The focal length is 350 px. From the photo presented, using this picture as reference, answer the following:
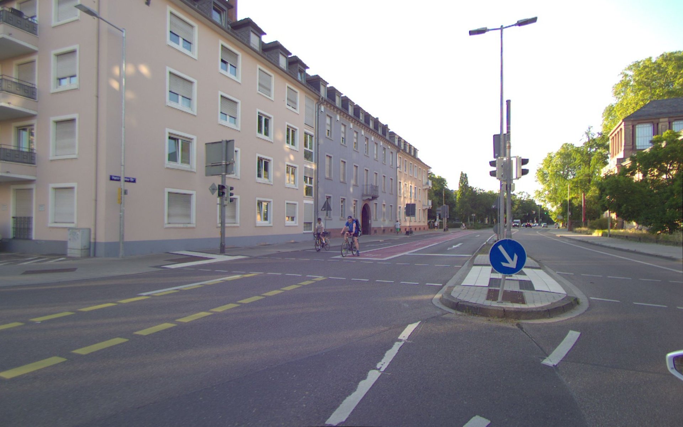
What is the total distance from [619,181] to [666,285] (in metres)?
24.2

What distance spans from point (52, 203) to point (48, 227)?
3.09 feet

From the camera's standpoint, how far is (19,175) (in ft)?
49.2

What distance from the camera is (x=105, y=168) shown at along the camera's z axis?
44.2 feet

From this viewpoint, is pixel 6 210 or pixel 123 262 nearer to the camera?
pixel 123 262

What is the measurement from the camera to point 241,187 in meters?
20.5

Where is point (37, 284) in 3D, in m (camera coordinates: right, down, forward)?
(-7.19, 1.55, 8.21)

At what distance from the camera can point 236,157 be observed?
2011 cm

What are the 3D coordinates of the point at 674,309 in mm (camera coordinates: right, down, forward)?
(5819, 1580, 6173)

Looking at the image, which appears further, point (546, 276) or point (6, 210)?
point (6, 210)

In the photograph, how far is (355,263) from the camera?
1173cm

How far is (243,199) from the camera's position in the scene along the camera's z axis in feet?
68.1

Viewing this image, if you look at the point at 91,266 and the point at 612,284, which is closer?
the point at 612,284

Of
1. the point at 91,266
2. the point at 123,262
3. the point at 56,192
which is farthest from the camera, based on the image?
the point at 56,192

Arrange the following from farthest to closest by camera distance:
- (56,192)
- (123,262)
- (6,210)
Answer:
(6,210)
(56,192)
(123,262)

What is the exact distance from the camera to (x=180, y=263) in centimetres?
1210

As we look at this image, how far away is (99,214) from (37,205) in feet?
12.4

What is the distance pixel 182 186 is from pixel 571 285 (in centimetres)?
1586

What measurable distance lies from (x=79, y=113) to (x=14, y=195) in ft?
17.6

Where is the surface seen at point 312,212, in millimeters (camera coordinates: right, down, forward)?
(-2532, -289, 28351)

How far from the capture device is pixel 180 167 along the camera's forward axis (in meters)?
16.6

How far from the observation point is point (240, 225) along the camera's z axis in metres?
20.5

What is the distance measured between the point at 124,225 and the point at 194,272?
20.9 feet
